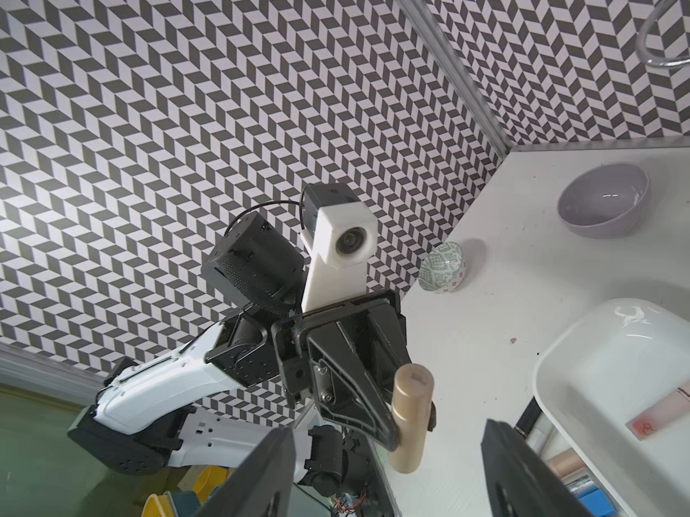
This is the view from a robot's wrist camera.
The estimated depth of pixel (x=431, y=281) from the camera is 62.5 centimetres.
In camera coordinates, pixel (x=271, y=129) has a depth of 60.3 centimetres.
Of the two, pixel (x=152, y=176) and pixel (x=455, y=213), the farther is pixel (x=455, y=213).
The distance between the lens and pixel (x=257, y=468) is 7.1 centimetres.
